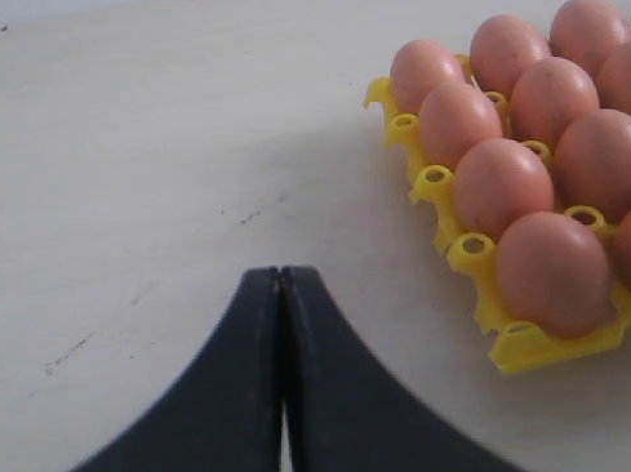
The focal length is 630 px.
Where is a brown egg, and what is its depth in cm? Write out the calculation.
Pixel: (605, 167)
Edges: (590, 205), (628, 115)
Apparent span = √((628 - 590)² + (205 - 115)²) = 98 px
True span ≈ 4.1 cm
Distance = focal length · true span / apparent span = 630 · 4.1 / 98 = 26.4 cm
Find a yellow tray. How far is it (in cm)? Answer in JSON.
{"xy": [523, 347], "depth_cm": 24.3}
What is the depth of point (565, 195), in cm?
28.4
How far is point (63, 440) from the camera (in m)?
0.28
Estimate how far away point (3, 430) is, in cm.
28.6
